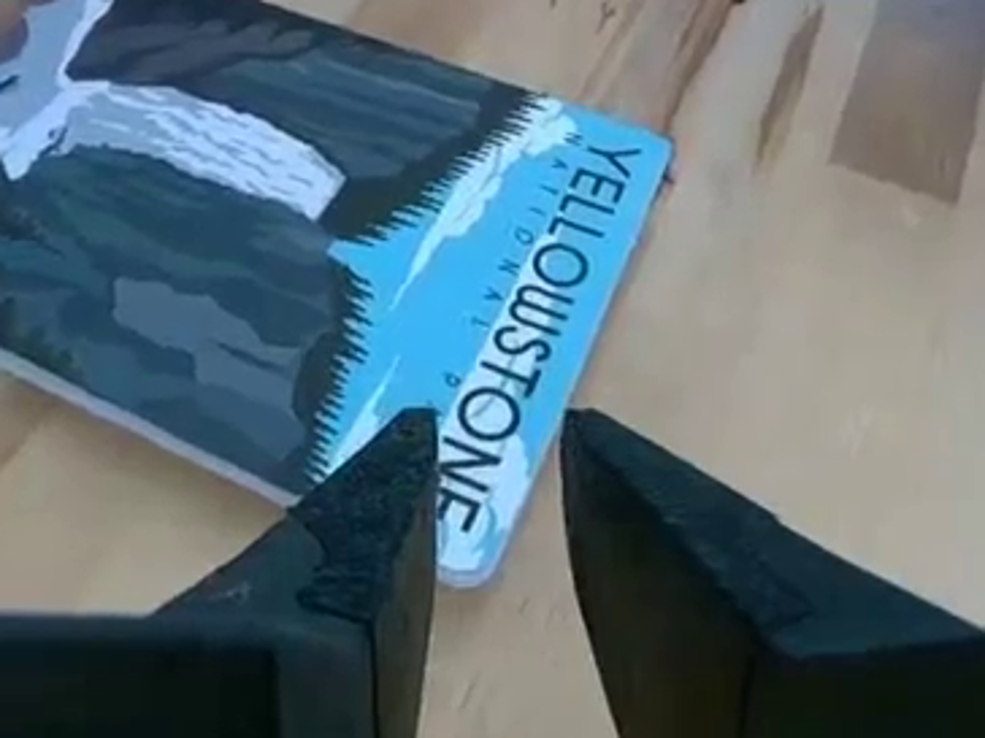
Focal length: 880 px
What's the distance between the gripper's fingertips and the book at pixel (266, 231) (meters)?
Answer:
approx 0.148 meters
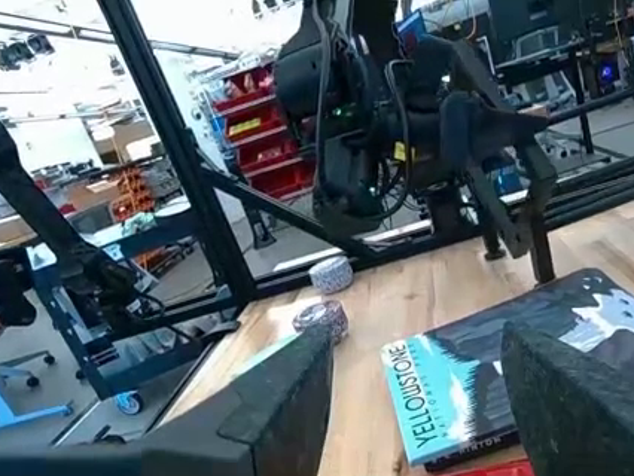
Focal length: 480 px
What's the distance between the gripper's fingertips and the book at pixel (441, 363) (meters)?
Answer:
approx 0.304 meters
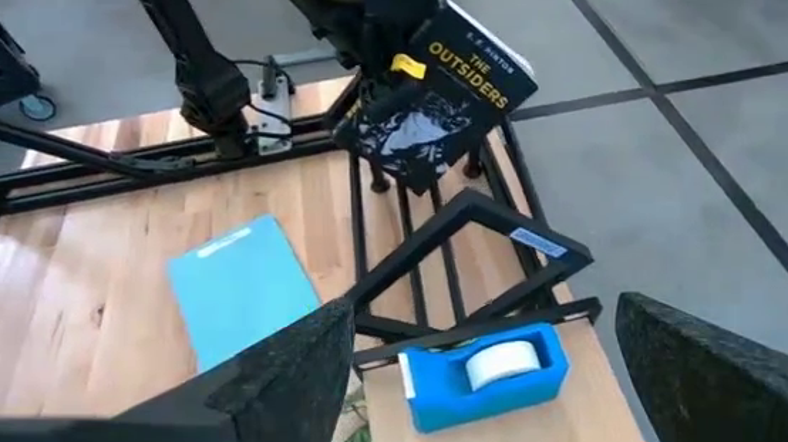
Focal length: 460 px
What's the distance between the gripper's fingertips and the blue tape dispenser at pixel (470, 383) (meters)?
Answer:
approx 0.258 meters
